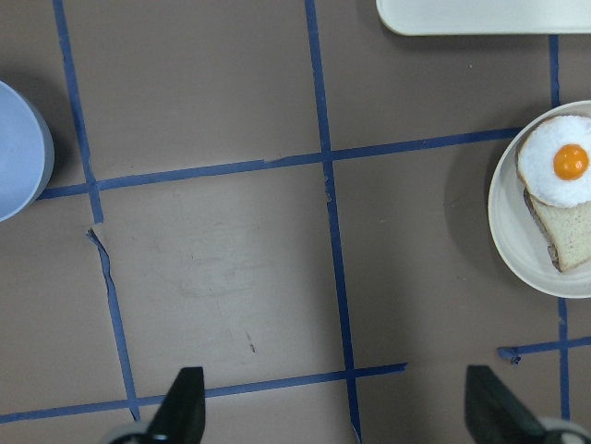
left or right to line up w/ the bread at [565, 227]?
right
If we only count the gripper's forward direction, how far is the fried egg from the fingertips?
271 millimeters
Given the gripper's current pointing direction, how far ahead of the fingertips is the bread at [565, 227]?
284 millimeters
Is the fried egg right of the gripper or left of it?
right
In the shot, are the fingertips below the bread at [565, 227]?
yes
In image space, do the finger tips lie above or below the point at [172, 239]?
below
